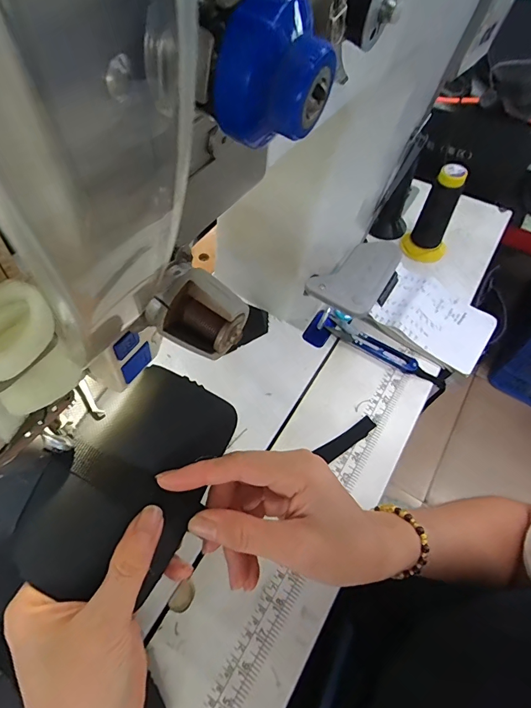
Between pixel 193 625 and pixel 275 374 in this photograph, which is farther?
pixel 275 374

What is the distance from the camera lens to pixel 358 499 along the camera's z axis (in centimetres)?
38.8

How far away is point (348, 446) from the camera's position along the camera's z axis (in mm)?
419

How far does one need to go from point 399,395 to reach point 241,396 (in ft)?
0.591

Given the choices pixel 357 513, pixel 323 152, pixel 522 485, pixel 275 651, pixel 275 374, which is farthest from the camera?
pixel 522 485

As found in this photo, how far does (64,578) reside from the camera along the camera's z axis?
0.193m

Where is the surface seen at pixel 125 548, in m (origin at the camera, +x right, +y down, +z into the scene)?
(-0.069, 0.095, 0.193)

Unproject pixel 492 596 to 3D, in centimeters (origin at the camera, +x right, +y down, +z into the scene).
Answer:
(15.8, 16.9, 27.5)

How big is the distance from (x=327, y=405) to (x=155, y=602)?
0.250 meters

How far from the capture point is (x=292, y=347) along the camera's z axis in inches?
19.04

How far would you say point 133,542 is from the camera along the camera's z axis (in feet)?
0.641

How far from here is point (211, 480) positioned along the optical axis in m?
0.211

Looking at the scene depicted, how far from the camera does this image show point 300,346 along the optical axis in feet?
1.590

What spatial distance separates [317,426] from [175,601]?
0.210 meters

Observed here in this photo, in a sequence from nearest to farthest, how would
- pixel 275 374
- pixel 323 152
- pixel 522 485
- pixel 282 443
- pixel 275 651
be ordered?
pixel 323 152 < pixel 275 651 < pixel 282 443 < pixel 275 374 < pixel 522 485

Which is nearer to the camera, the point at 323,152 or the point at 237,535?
the point at 237,535

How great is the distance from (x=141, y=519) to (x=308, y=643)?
220 mm

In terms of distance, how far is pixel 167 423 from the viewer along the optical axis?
220 mm

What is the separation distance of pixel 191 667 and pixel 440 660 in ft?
0.623

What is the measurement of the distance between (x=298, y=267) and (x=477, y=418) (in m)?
1.479

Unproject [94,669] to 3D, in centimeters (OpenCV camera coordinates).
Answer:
(-7.5, 13.9, 17.4)

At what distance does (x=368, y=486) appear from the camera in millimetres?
393

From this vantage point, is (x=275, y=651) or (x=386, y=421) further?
(x=386, y=421)
